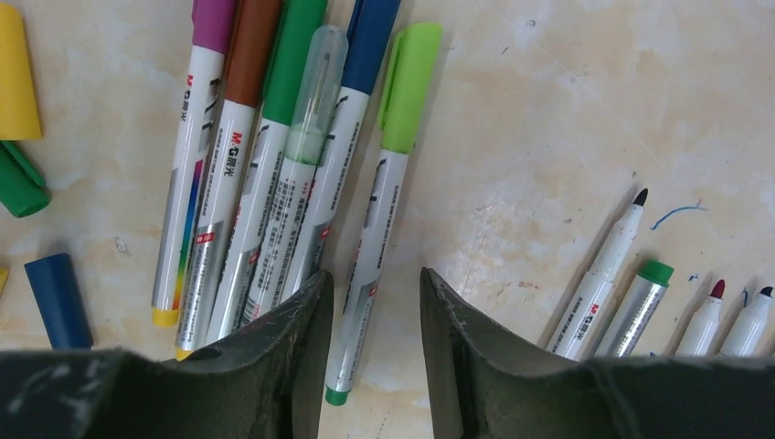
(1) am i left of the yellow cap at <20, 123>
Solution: no
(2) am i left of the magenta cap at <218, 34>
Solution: no
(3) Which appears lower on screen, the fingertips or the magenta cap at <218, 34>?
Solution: the fingertips
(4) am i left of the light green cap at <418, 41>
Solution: yes
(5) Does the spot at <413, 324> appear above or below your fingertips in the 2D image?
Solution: below
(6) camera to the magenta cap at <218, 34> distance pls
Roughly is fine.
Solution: 5in
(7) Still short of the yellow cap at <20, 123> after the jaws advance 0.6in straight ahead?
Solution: yes
